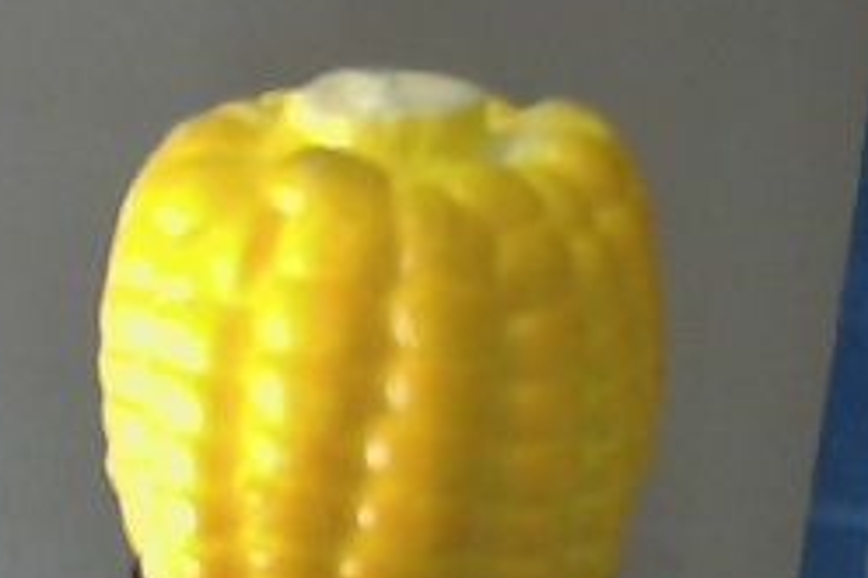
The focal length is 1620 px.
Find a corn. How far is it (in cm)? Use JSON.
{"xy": [386, 362], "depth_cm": 11.9}
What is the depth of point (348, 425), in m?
0.120
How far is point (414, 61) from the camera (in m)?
0.210
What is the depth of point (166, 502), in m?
0.127
